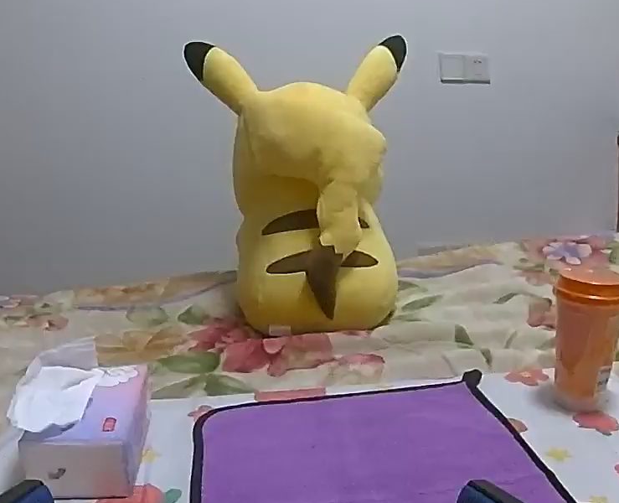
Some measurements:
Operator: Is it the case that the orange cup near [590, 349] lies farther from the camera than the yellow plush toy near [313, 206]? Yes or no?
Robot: No.
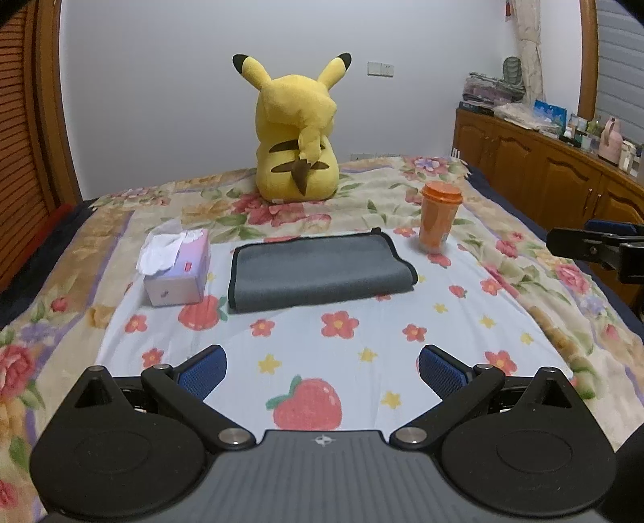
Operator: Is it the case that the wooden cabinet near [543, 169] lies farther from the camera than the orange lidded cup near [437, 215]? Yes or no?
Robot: Yes.
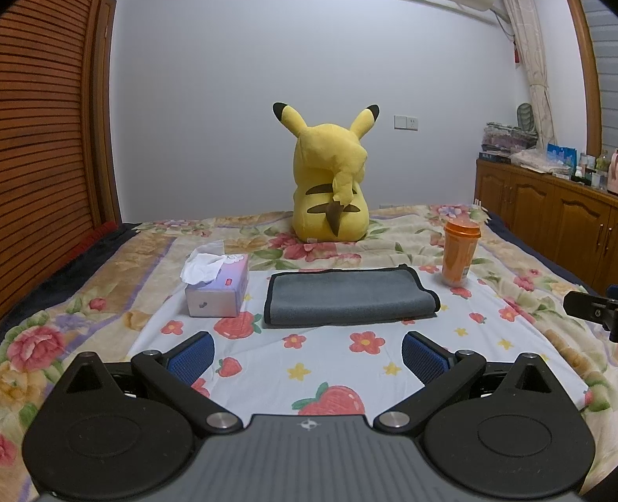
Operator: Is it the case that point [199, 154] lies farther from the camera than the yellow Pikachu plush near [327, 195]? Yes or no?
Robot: Yes.
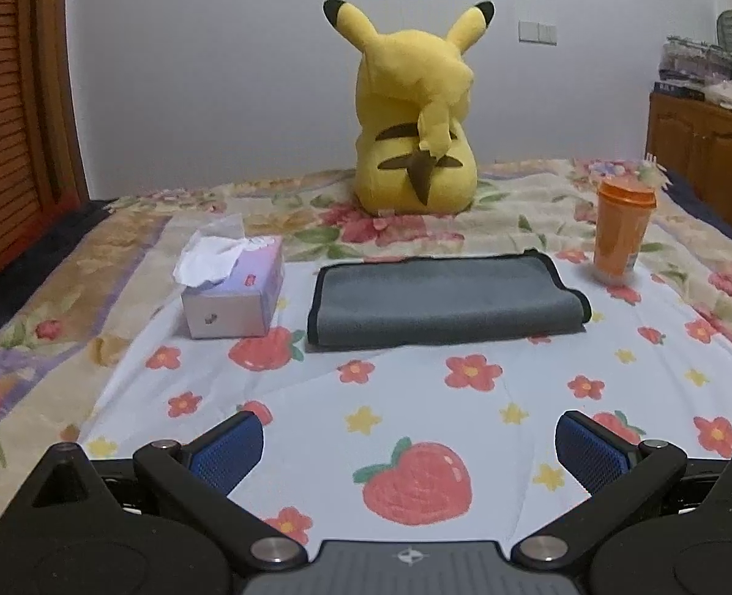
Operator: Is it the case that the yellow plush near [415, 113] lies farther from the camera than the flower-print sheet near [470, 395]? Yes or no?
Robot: Yes.
